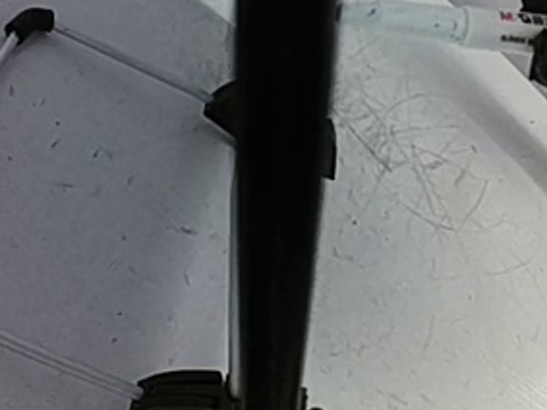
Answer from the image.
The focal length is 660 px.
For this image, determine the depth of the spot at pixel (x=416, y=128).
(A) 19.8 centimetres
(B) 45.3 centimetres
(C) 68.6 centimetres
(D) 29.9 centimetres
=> B
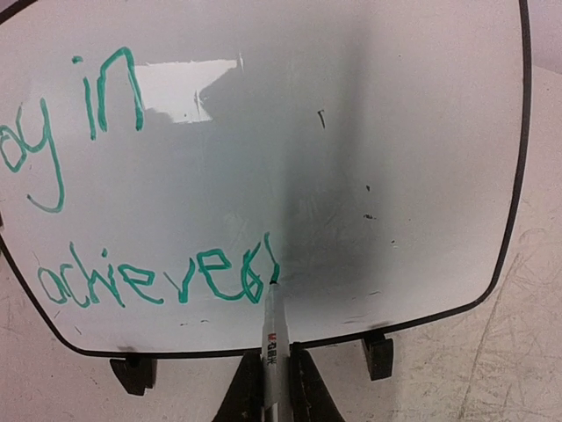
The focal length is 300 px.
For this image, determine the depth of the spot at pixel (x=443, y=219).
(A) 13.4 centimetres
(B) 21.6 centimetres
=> A
